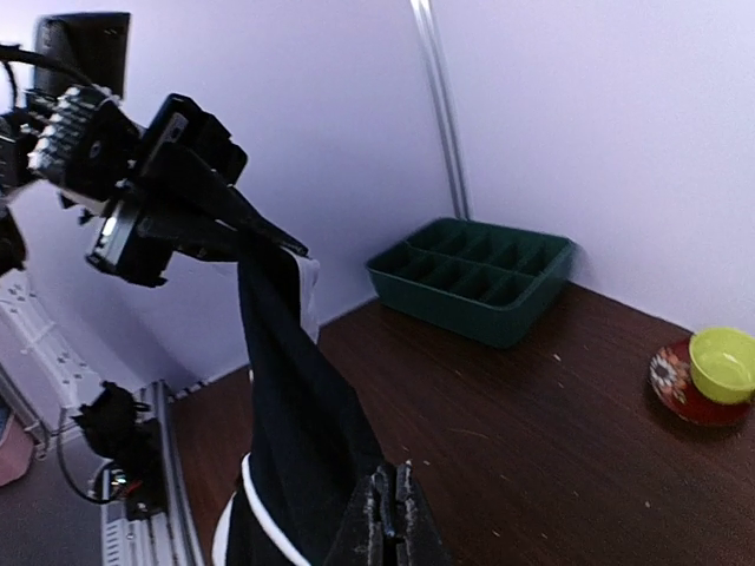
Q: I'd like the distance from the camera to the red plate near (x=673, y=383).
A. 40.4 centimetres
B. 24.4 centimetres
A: A
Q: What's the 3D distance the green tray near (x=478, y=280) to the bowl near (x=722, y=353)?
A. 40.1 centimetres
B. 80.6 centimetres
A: A
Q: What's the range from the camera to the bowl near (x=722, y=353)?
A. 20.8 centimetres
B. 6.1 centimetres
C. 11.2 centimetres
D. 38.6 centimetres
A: D
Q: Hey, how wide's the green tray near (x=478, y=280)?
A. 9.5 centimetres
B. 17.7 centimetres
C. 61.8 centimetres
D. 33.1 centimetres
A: D
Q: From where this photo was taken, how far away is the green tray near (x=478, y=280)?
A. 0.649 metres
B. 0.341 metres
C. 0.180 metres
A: A
